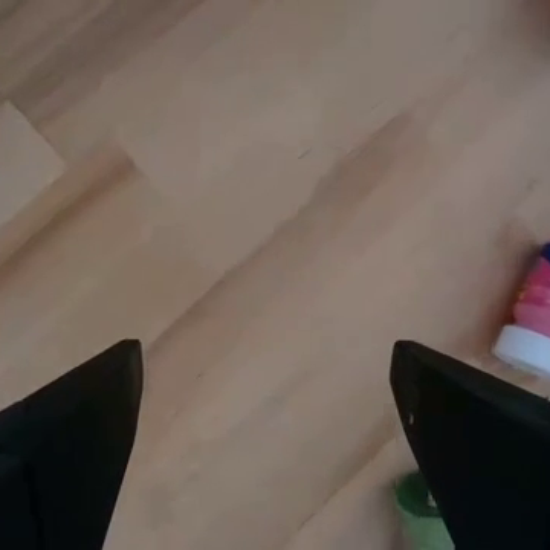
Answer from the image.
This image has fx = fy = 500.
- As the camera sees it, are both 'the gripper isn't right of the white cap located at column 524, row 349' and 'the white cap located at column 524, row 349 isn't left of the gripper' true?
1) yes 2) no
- 1
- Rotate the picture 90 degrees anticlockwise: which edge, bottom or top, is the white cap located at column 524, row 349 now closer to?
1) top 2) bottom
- 1
